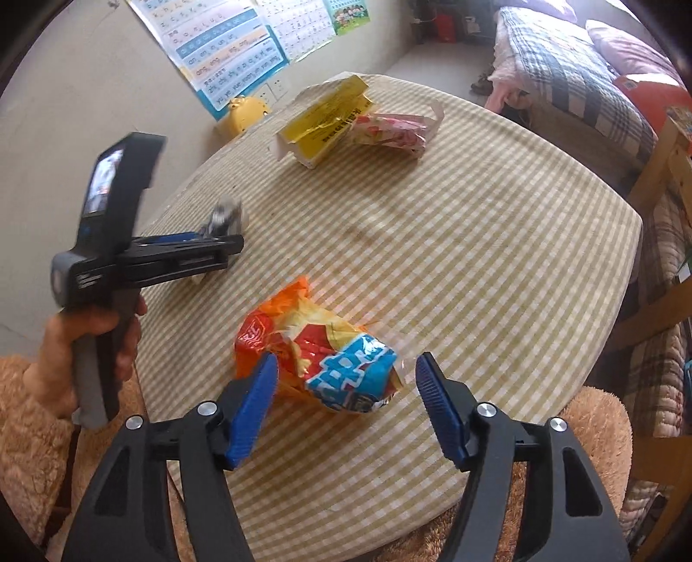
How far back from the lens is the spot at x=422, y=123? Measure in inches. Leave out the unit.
8.7
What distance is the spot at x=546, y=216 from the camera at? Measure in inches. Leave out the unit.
6.8
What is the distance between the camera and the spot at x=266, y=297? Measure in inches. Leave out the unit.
8.7
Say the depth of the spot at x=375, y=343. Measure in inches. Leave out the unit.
5.0
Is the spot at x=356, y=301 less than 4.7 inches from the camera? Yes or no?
no
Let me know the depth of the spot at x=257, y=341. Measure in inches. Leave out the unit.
6.6
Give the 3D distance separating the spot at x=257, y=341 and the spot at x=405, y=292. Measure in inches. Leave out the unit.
4.3
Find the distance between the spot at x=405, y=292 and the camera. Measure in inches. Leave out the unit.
7.4
